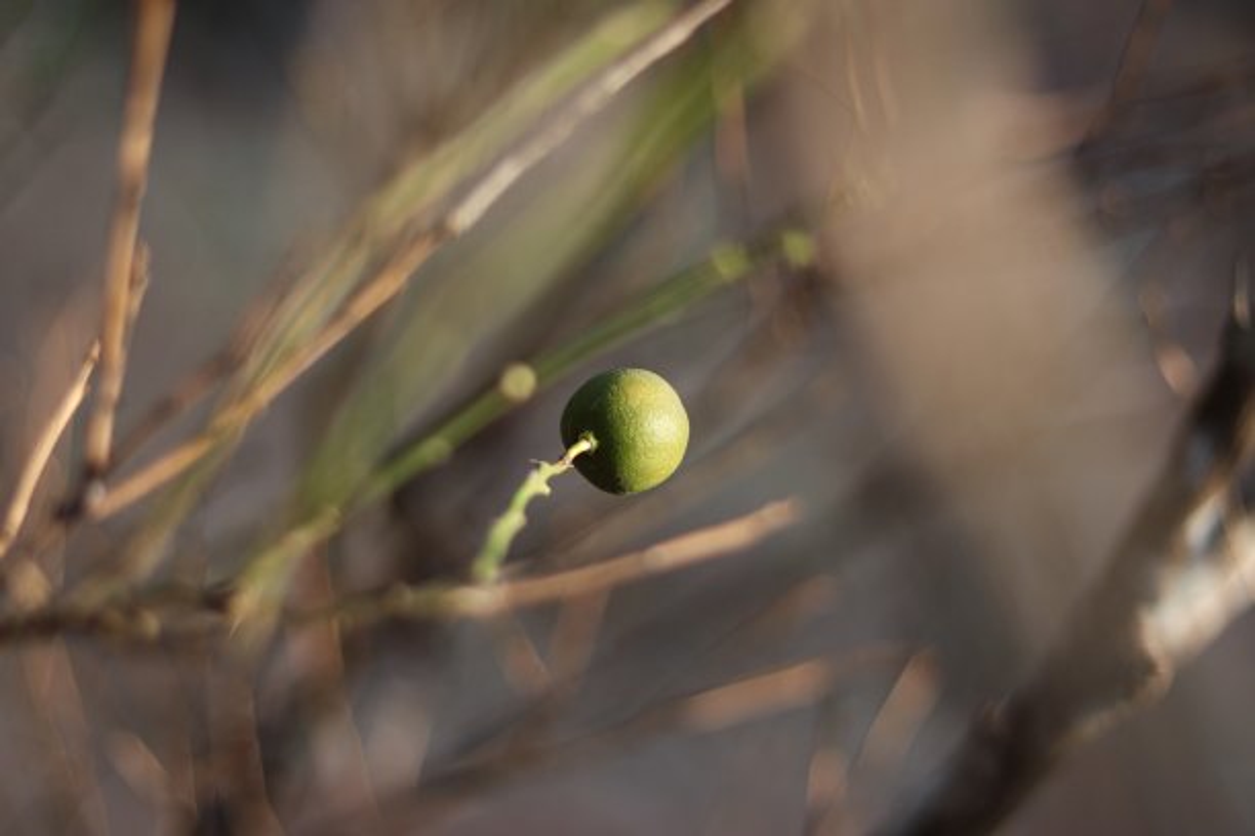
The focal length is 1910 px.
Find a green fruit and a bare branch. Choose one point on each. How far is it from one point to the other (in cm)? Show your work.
Green fruit: pixel (626, 429), depth ~ 13.3 cm
Bare branch: pixel (577, 576), depth ~ 17.2 cm
Difference in the image plane ~ 1.4 cm
Depth difference = 17.2 - 13.3 = 3.9 cm
Straight-line distance = sqrt(difference in the image plane**2 + depth difference**2) = sqrt(1.4**2 + 3.9**2) = 4.1 cm
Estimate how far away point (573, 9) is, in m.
0.218
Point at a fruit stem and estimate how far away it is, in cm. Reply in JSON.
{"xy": [519, 507], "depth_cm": 13.5}
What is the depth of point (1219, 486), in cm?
16.5
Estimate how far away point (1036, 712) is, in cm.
17.3
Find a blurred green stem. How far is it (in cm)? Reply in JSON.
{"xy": [511, 396], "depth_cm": 15.0}
